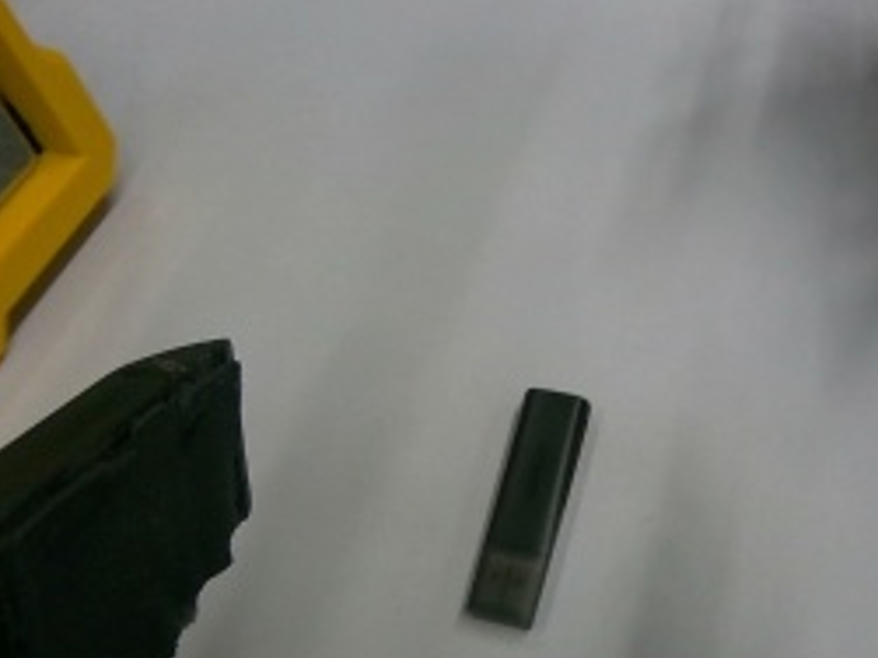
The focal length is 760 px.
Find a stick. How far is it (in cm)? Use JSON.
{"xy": [533, 505], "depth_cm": 18.7}
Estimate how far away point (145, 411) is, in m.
0.071
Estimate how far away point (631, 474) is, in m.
0.201
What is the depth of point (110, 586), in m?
0.065
